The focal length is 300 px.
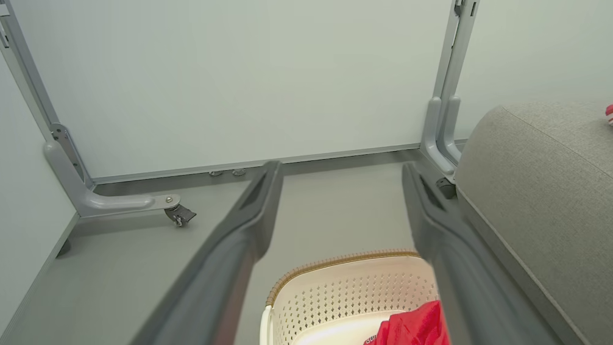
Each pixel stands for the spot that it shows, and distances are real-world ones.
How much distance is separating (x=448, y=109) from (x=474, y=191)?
337mm

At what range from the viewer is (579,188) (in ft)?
1.312

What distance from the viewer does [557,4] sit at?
73.7 cm

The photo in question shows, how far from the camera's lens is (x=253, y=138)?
813 mm

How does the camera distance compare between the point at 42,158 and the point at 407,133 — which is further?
the point at 407,133

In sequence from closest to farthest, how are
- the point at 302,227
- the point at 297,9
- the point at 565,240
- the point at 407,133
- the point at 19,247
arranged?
the point at 565,240
the point at 19,247
the point at 297,9
the point at 302,227
the point at 407,133

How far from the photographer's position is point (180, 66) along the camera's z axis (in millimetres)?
677

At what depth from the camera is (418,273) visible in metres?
0.504

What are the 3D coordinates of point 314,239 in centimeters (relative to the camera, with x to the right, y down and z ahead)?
(2.0, 15.9, 72.2)

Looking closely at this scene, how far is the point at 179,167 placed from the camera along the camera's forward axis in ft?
2.698

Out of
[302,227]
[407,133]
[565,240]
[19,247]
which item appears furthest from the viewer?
[407,133]

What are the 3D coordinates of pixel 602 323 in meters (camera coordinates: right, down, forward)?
(0.404, 0.210, 0.367)

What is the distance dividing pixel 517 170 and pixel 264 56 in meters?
0.581

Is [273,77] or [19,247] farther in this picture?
[273,77]

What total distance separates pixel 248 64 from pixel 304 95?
15.7cm

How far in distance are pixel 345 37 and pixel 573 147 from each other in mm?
518

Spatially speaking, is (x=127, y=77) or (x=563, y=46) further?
(x=563, y=46)

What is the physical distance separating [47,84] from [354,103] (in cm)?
69.8

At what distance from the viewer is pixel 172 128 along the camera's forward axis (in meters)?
0.756

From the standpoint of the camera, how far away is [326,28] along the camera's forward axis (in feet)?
2.242

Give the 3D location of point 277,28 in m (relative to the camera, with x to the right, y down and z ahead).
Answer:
(-0.065, -0.326, 0.667)

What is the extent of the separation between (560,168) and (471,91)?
1.624 feet

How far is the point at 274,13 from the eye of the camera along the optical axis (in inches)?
25.48
